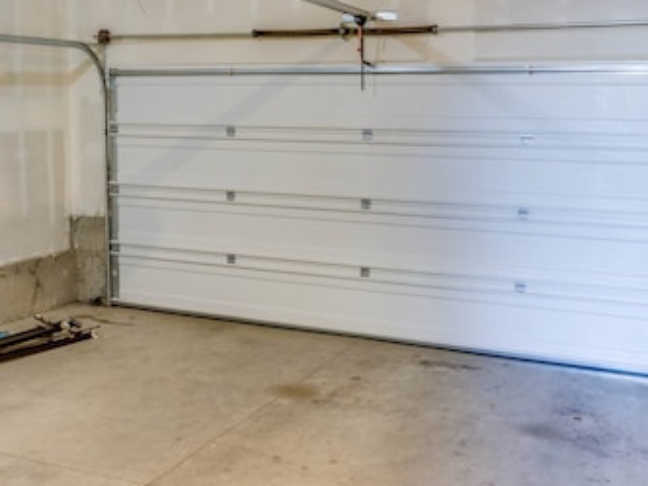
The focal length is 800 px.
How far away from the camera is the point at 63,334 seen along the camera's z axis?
559cm

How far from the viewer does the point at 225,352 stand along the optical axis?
535cm

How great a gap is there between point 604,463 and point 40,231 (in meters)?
4.48

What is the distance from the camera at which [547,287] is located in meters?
5.18

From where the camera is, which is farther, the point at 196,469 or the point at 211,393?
the point at 211,393

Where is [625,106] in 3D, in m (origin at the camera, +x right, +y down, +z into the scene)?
(1.81, -0.82, 4.81)

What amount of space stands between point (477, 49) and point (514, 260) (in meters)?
1.39

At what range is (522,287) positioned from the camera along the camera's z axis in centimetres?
525

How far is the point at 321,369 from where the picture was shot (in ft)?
16.4

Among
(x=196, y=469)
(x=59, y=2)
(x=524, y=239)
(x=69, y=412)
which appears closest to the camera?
(x=196, y=469)

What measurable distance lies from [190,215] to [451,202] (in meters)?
2.07

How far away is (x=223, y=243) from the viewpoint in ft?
20.0

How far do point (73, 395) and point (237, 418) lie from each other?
40.1 inches

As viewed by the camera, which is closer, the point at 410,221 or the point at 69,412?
the point at 69,412

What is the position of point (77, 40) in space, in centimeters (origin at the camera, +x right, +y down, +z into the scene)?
(-200, -164, 636)

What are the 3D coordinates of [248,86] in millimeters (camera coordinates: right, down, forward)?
(-553, -1149, 5821)

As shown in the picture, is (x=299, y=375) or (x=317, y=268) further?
(x=317, y=268)

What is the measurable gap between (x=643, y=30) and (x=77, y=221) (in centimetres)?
446

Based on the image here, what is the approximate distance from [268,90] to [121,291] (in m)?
2.12

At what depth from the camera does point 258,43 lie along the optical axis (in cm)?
577

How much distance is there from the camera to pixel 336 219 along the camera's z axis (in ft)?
18.8

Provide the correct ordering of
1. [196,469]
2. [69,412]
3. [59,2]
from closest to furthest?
[196,469] < [69,412] < [59,2]

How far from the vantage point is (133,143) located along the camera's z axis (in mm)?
6311
